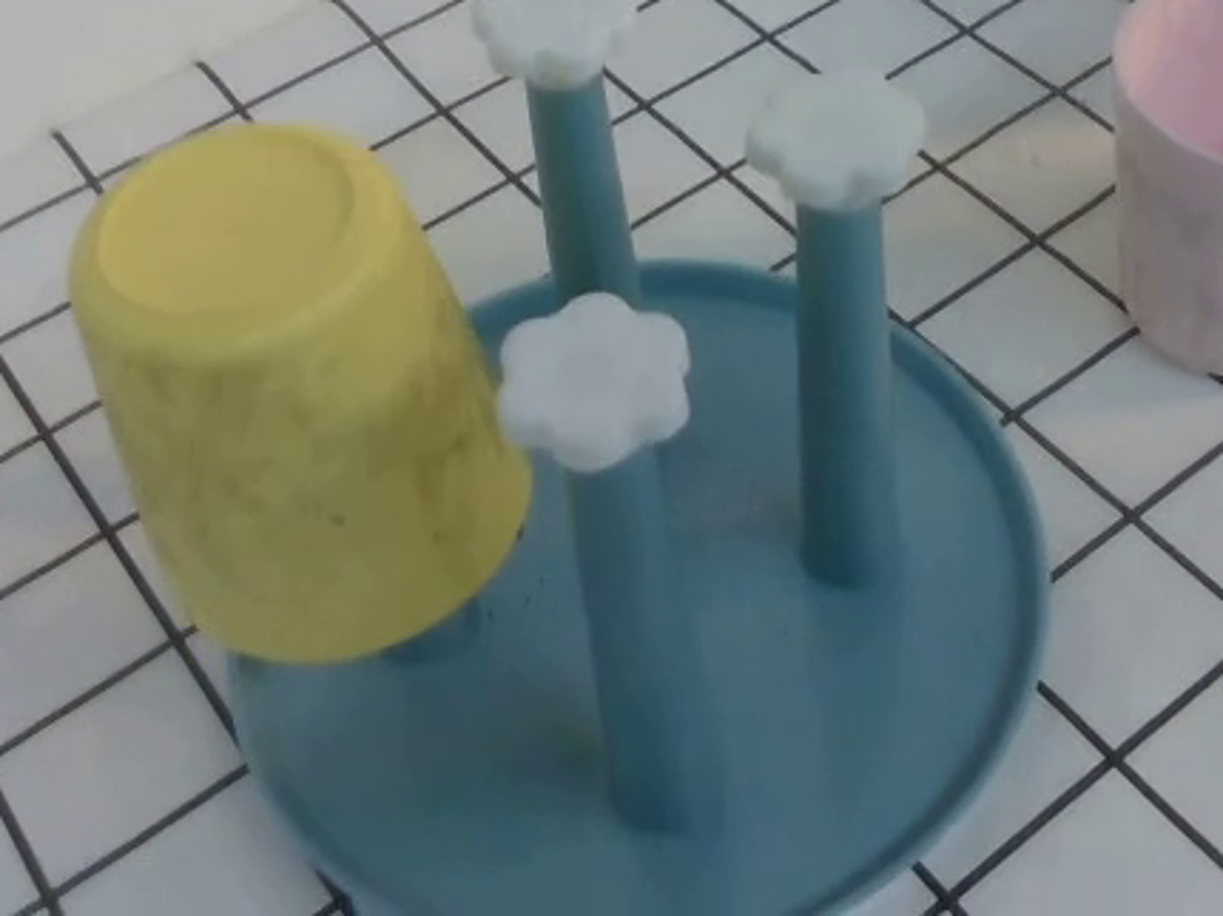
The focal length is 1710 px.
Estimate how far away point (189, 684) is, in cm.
40.8
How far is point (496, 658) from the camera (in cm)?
40.3
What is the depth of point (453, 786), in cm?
38.3
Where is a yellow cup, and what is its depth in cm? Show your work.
Position in the image: (328, 482)
Edge pixels: (189, 139), (397, 641)
Size in pixels = sqrt((397 - 189)^2 + (641 - 139)^2) = 543 px
Physical size: about 10.7 cm
Depth = focal length * physical size / size in pixels = 1710 * 10.7 / 543 = 33.7 cm
